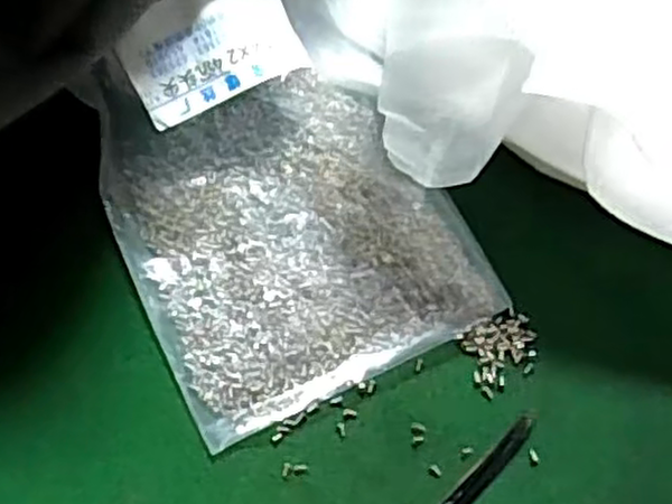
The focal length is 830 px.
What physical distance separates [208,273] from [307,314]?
0.029m

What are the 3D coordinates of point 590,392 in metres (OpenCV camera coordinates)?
(0.071, 0.040, 0.239)

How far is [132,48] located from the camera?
0.703 ft

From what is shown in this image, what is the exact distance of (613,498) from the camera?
0.756ft

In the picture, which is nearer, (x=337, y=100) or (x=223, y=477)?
(x=223, y=477)

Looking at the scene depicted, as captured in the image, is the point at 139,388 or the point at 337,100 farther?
the point at 337,100

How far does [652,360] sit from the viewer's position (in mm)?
244

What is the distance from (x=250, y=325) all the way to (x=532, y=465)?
85 millimetres

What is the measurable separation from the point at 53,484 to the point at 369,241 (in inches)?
4.22

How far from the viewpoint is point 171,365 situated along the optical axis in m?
0.217

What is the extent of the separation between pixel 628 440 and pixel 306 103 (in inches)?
5.17

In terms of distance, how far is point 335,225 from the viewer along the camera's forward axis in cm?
23.1

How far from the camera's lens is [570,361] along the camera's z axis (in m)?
0.240

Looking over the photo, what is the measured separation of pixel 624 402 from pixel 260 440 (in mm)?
103

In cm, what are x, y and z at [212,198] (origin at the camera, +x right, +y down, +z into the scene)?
(-3.5, -1.5, 23.0)

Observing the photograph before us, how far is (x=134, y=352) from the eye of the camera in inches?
8.66

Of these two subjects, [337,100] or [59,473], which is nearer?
[59,473]

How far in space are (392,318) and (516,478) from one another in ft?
0.179

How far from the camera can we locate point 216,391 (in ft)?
0.712

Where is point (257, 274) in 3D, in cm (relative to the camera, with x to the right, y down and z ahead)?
(-2.2, 0.6, 22.5)

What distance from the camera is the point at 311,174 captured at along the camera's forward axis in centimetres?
23.5
